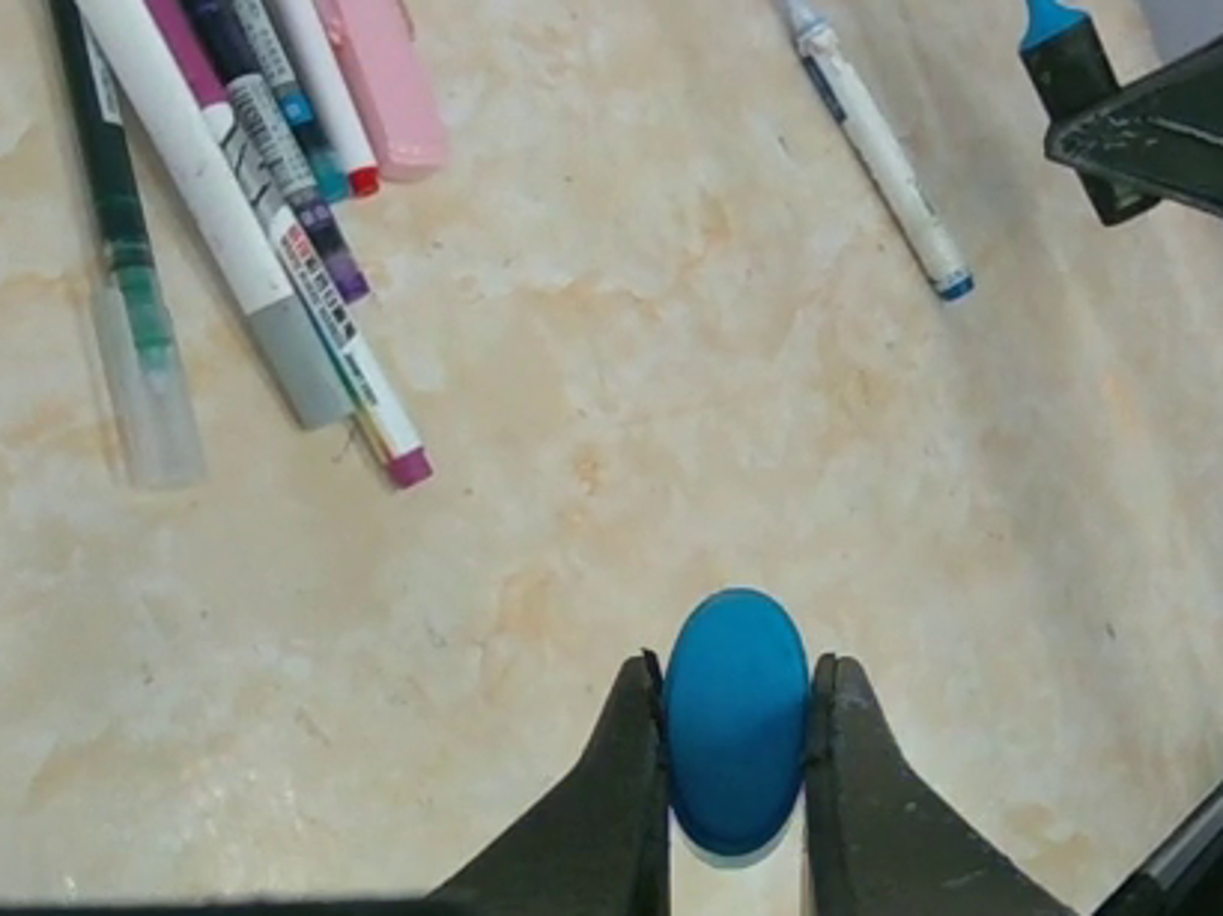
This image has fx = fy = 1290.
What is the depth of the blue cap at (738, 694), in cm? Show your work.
Real size ≈ 2.7 cm
Edges: (738, 589), (738, 866)
Size in the image = 866 - 589 = 277 px
Depth = focal length × real size / size in the image = 1290 × 2.7 / 277 = 12.6 cm
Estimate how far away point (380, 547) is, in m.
0.311
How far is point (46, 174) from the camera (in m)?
0.278
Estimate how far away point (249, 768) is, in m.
0.275
